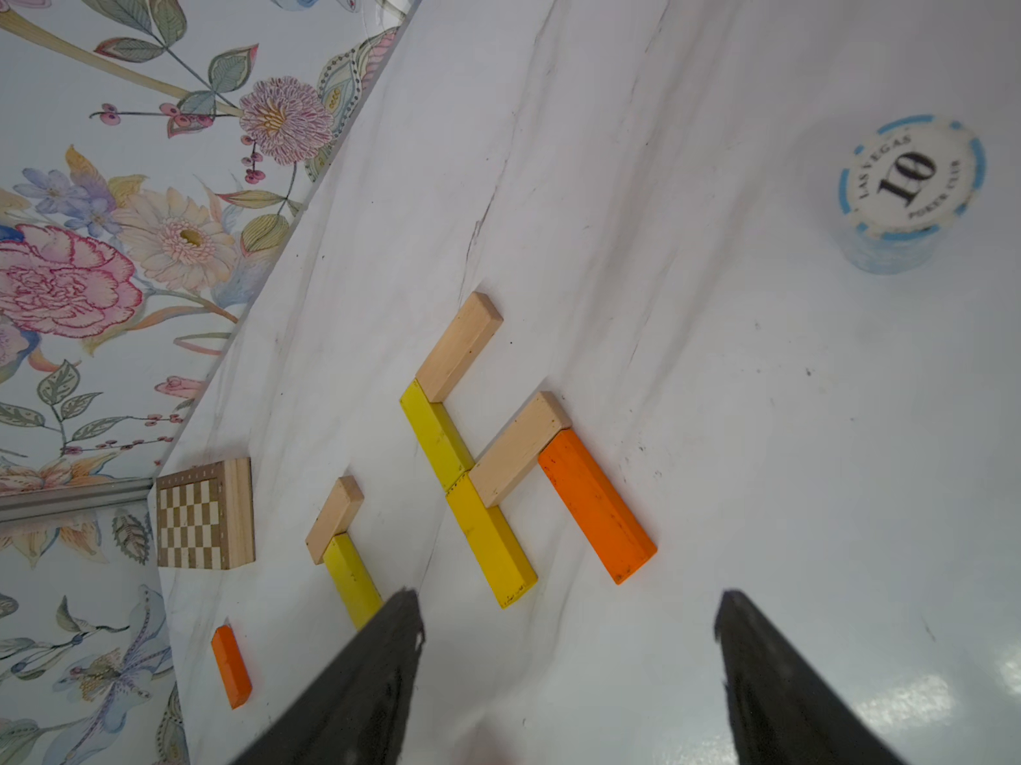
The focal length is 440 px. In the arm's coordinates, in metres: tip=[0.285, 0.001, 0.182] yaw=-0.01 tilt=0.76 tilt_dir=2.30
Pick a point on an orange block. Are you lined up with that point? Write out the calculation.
Orange block: at (624, 547)
Spot straight below the gripper: (736, 495)
Offset right in the picture ≈ -0.060 m
Offset up in the picture ≈ -0.033 m
Picture right, in the arm's axes = (cos(yaw), sin(yaw)) = (cos(-0.01), sin(-0.01)) = (1.000, -0.010)
Picture up, in the arm's axes = (-sin(yaw), cos(yaw)) = (0.010, 1.000)
Move = offset right × picture right + offset up × picture up = -0.060 × (1.000, -0.010) + (-0.033) × (0.010, 1.000) = (-0.060, -0.032) m
New position = tip + move = (0.285, 0.001) + (-0.060, -0.032) = (0.225, -0.031) m
Distance to move = √((-0.060)² + (-0.032)²) = 0.068 m
Lined up (within 0.02 m)? 0.068 ≥ 0.02, so no
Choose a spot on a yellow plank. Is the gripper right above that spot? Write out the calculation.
Yellow plank: at (438, 436)
Spot straight below the gripper: (736, 495)
Offset right in the picture ≈ -0.220 m
Offset up in the picture ≈ 0.022 m
Picture right, in the arm's axes = (cos(yaw), sin(yaw)) = (cos(-0.01), sin(-0.01)) = (1.000, -0.010)
Picture up, in the arm's axes = (-sin(yaw), cos(yaw)) = (0.010, 1.000)
Move = offset right × picture right + offset up × picture up = -0.220 × (1.000, -0.010) + 0.022 × (0.010, 1.000) = (-0.220, 0.024) m
New position = tip + move = (0.285, 0.001) + (-0.220, 0.024) = (0.065, 0.025) m
Distance to move = √((-0.220)² + 0.024²) = 0.221 m
Lined up (within 0.02 m)? 0.221 ≥ 0.02, so no
